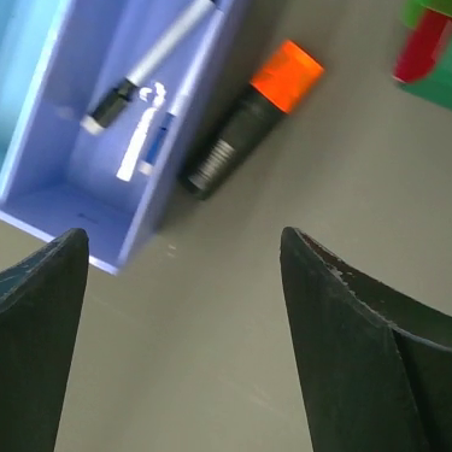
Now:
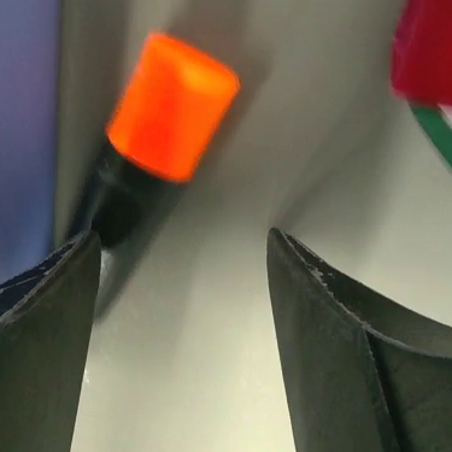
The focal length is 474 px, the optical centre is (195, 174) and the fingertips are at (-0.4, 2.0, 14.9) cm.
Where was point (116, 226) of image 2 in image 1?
[241, 132]
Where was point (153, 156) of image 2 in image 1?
[275, 96]
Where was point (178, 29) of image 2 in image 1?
[300, 41]
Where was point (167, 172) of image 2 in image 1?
[279, 105]
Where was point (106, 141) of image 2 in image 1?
[250, 86]
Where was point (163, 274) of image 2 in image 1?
[251, 176]
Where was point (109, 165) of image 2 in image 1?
[249, 97]
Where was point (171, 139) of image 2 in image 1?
[286, 88]
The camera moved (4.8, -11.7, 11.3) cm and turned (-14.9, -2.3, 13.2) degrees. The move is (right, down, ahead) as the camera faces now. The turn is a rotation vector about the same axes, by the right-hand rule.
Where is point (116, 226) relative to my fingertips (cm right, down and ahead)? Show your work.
Same point in image 1: (241, 132)
Lens distortion: small
Without the rotation = (241, 132) rotated by (14.9, 2.3, -13.2) degrees = (237, -10)
Shift in y = -10 - 226 = -236 px
Pixels from centre = -10 - 174 = -184 px
Depth = (focal length * move down - pixels from centre * move ahead) / shift = (474 * (-11.7) - (-184) * 11.3) / (-236) = (-5545.8 - (-2079.2)) / (-236) = -3466.6 / (-236) = 14.7 cm
Right of the camera = (x - centre x) * depth / focal length = (116 - 195) * 14.7 / 474 = -2.4 cm
Down from the camera = (y - centre y) * depth / focal length = (226 - 174) * 14.7 / 474 = 1.6 cm
From the fingertips = (right, down, depth) - fingertips = (-2.4, 1.6, 14.7) - (-0.4, 2.0, 14.9) = (-2.0, -0.4, -0.2) cm
Would the fingertips close on that exact spot? maybe
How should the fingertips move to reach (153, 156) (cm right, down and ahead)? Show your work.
Same point in image 1: (275, 96)
Lens distortion: small
Without the rotation = (275, 96) rotated by (14.9, 2.3, -13.2) degrees = (266, -60)
Shift in y = -60 - 156 = -216 px
Pixels from centre = -60 - 174 = -234 px
Depth = (focal length * move down - pixels from centre * move ahead) / shift = (474 * (-11.7) - (-234) * 11.3) / (-216) = (-5545.8 - (-2644.2)) / (-216) = -2901.6 / (-216) = 13.4 cm
Right of the camera = (x - centre x) * depth / focal length = (153 - 195) * 13.4 / 474 = -1.2 cm
Down from the camera = (y - centre y) * depth / focal length = (156 - 174) * 13.4 / 474 = -0.5 cm
From the fingertips = (right, down, depth) - fingertips = (-1.2, -0.5, 13.4) - (-0.4, 2.0, 14.9) = (-0.8, -2.5, -1.5) cm
Would the fingertips close on that exact spot? no
